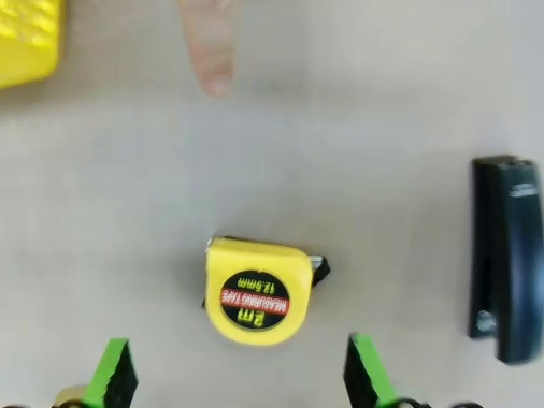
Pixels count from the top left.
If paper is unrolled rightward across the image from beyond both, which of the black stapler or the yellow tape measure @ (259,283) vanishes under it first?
the yellow tape measure
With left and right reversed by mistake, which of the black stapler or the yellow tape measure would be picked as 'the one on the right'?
the yellow tape measure
